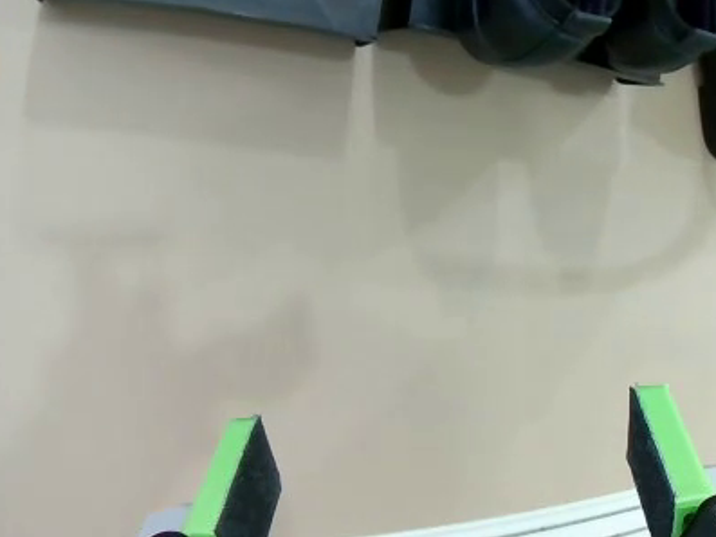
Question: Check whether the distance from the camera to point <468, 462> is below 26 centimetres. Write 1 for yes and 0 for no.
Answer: 0

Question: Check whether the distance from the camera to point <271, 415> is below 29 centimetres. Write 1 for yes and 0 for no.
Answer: 0

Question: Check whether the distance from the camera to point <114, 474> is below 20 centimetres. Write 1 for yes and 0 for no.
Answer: 0

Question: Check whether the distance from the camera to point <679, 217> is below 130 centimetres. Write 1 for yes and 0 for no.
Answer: 1

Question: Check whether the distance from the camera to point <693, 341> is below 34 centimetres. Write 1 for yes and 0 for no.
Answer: 0

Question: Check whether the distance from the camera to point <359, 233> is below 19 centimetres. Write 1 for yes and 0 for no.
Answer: 0

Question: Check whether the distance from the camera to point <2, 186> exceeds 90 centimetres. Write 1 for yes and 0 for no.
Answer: 0

